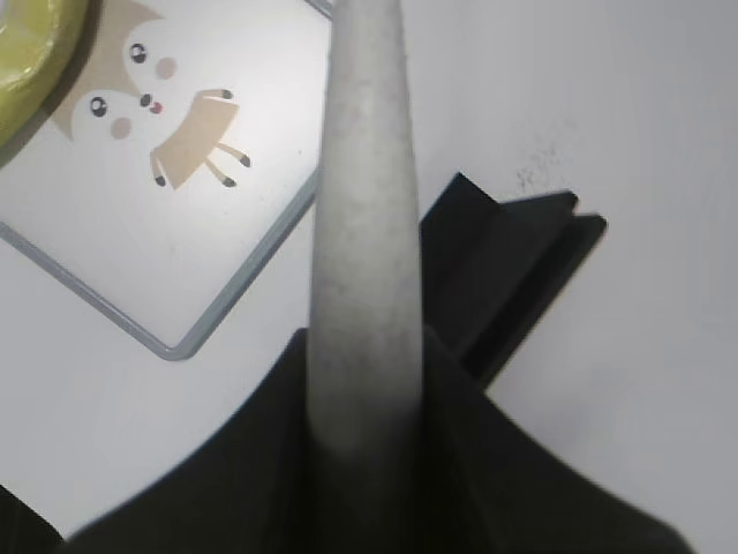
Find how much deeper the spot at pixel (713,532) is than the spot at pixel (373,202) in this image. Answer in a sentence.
Depth difference is 26.8 cm.

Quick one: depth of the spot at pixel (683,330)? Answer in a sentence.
I'd say 34.7 cm.

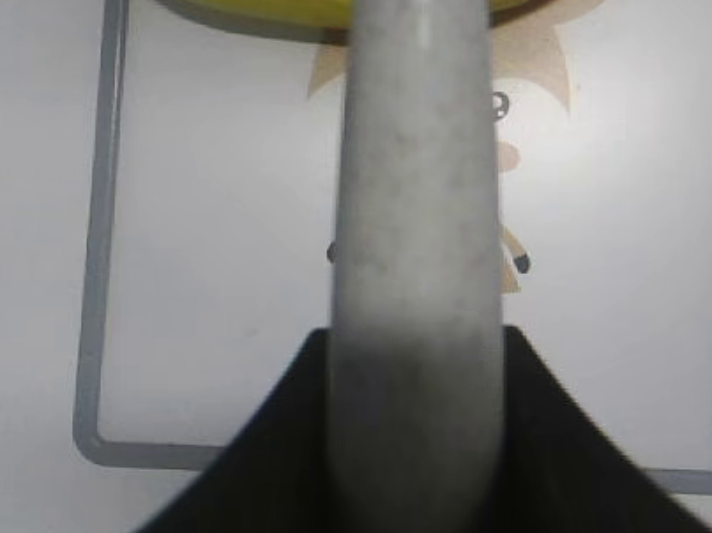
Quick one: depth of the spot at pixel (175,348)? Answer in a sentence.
I'd say 29.8 cm.

